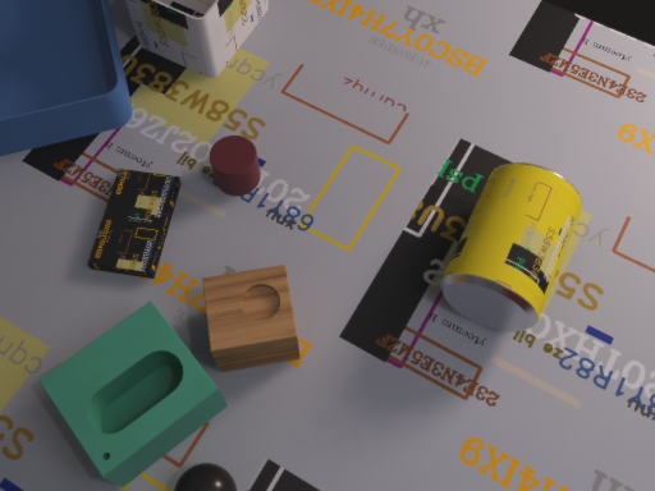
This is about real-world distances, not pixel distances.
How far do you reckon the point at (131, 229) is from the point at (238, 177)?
3.8in
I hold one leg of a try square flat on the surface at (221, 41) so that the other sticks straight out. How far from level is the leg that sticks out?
0°
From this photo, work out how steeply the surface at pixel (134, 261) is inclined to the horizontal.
0°
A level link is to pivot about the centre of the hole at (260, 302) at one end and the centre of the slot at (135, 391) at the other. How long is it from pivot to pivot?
4.1in
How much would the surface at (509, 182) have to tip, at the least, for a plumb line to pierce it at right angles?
35°
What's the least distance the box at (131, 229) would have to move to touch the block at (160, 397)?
1.6in
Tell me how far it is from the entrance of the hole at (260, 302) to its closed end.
0.2in
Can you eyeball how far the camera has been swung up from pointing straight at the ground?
25°
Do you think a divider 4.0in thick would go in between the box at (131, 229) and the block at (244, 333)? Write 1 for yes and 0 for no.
0
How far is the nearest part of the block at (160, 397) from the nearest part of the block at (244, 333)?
0.4in
